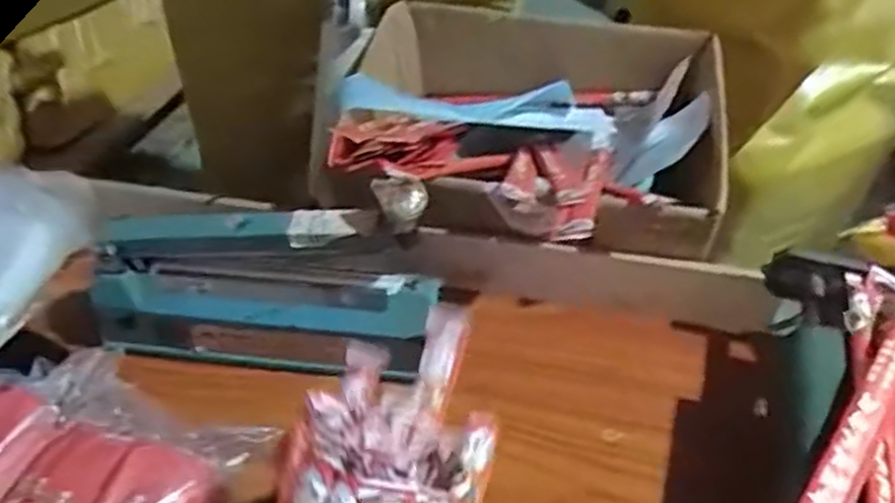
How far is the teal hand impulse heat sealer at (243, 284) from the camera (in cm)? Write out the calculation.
Endpoints: (98, 264), (438, 299)
True size ≈ 29.4 cm
Size in the image = sqrt((438 - 98)^2 + (299 - 264)^2) = 342 px
Focal length ≈ 770 px
Distance from the camera = focal length * true size / size in the image = 770 * 29.4 / 342 = 66.2 cm
